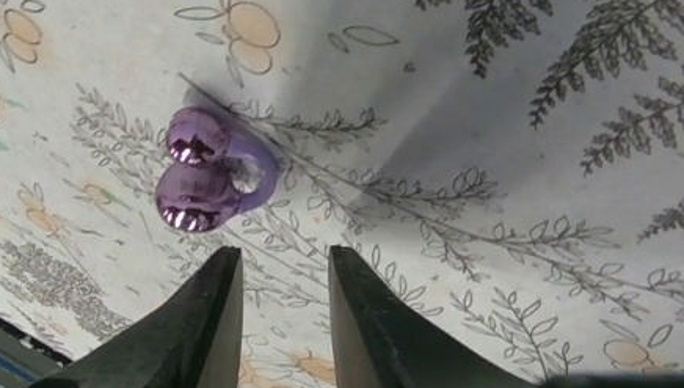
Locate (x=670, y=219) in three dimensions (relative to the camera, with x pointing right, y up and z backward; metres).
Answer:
(0.055, -0.004, -0.119)

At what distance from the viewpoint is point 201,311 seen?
99 mm

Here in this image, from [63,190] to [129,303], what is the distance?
6.2 cm

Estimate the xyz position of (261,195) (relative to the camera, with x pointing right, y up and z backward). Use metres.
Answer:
(-0.019, 0.000, -0.154)

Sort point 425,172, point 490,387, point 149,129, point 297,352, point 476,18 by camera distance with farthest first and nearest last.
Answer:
point 297,352
point 149,129
point 425,172
point 476,18
point 490,387

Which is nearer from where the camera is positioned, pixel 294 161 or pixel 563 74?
pixel 563 74

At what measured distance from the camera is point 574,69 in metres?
0.104

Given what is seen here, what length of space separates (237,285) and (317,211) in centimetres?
3.3

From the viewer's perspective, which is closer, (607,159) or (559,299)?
(607,159)

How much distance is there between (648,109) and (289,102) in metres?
0.062

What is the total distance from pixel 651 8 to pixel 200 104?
0.287 ft

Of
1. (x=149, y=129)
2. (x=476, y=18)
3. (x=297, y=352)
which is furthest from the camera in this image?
(x=297, y=352)

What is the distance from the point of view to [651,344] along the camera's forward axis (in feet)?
0.483

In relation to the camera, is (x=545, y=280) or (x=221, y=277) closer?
(x=221, y=277)

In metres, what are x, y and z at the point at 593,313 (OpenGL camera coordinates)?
(0.052, -0.025, -0.146)

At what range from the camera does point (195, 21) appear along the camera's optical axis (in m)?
0.124

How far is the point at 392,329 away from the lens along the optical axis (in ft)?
0.309

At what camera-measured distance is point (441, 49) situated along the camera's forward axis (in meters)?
0.109

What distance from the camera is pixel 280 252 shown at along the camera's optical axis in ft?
0.578

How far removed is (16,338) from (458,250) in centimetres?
28.6

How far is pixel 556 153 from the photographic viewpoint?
0.117 metres

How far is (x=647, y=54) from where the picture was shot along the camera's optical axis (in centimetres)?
9.8

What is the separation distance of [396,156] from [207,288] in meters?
0.045
